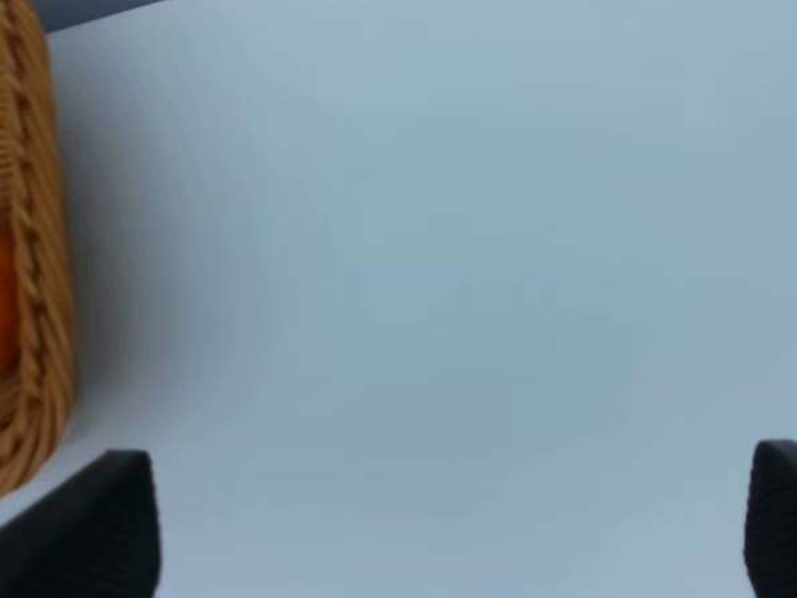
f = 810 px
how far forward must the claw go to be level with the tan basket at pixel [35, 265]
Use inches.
Approx. 6.6 in.
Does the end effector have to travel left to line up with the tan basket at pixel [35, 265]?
yes
